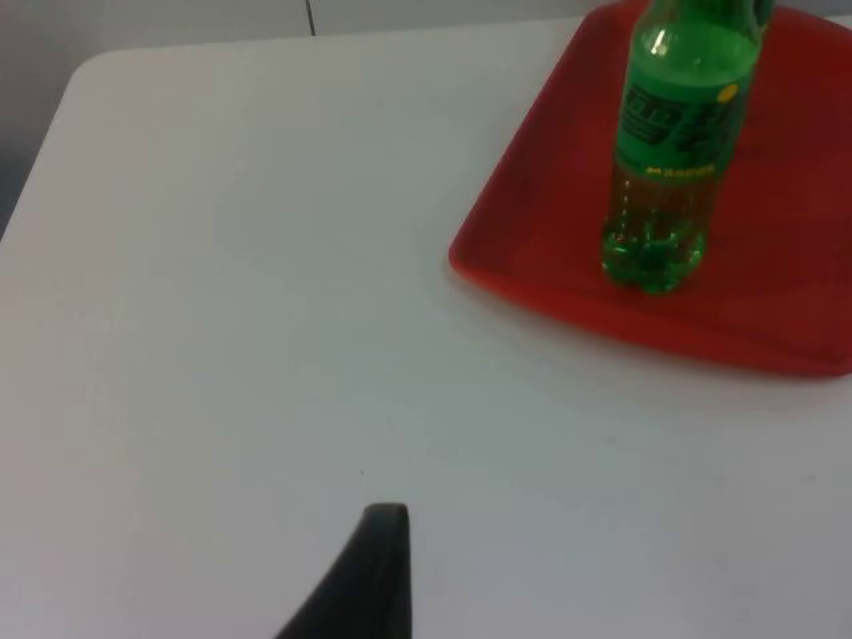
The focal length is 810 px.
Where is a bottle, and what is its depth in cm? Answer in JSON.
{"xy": [694, 47], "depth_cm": 39.4}
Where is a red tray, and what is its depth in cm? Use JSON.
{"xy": [764, 305], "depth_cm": 50.6}
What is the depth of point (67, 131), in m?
0.658
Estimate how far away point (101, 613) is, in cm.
40.4
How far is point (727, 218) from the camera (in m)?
0.556
